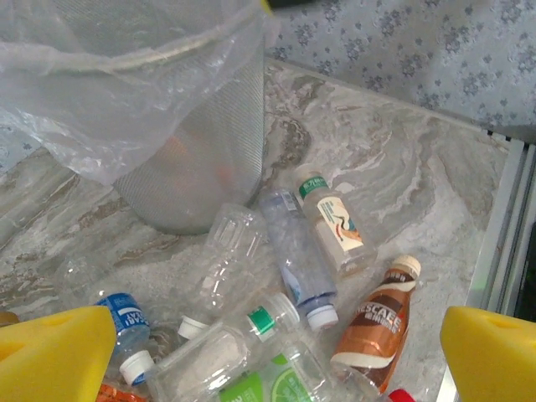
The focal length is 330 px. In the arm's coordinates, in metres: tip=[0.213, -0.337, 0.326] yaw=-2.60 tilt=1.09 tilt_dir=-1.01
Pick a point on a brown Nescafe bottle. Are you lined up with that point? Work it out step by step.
Brown Nescafe bottle: at (371, 345)
Spot straight below the gripper: below the image
Gap right in the image ≈ 0.082 m
Gap up in the image ≈ 0.051 m
Image right, in the arm's axes = (cos(yaw), sin(yaw)) = (cos(-2.60), sin(-2.60)) = (-0.857, -0.516)
Image up, in the arm's axes = (-sin(yaw), cos(yaw)) = (0.516, -0.857)
Move = gap right × image right + gap up × image up = 0.082 × (-0.857, -0.516) + 0.051 × (0.516, -0.857) = (-0.044, -0.086) m
Target = tip + move = (0.213, -0.337) + (-0.044, -0.086) = (0.169, -0.423) m
Distance to move = √((-0.044)² + (-0.086)²) = 0.097 m
Lined up (within 0.02 m)? 0.097 ≥ 0.02, so no
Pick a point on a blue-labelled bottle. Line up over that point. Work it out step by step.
Blue-labelled bottle: at (306, 272)
Spot straight below the gripper: below the image
Gap right in the image ≈ 0.024 m
Gap up in the image ≈ 0.134 m
Image right, in the arm's axes = (cos(yaw), sin(yaw)) = (cos(-2.60), sin(-2.60)) = (-0.857, -0.516)
Image up, in the arm's axes = (-sin(yaw), cos(yaw)) = (0.516, -0.857)
Move = gap right × image right + gap up × image up = 0.024 × (-0.857, -0.516) + 0.134 × (0.516, -0.857) = (0.049, -0.127) m
Target = tip + move = (0.213, -0.337) + (0.049, -0.127) = (0.262, -0.464) m
Distance to move = √(0.049² + (-0.127)²) = 0.136 m
Already lined up (within 0.02 m)? 0.136 ≥ 0.02, so no
